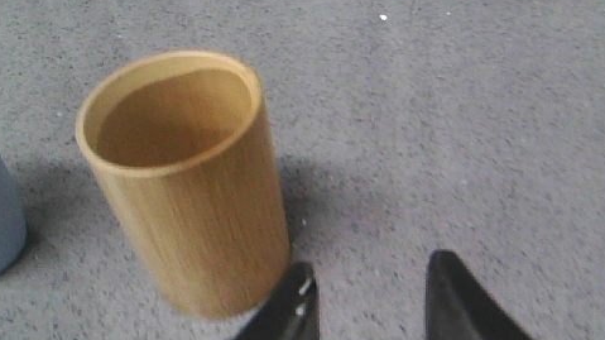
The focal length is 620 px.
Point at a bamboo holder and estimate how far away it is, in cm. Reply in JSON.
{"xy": [173, 129], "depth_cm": 32.6}
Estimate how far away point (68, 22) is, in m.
0.54
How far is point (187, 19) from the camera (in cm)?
54.0
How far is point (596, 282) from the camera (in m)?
0.36
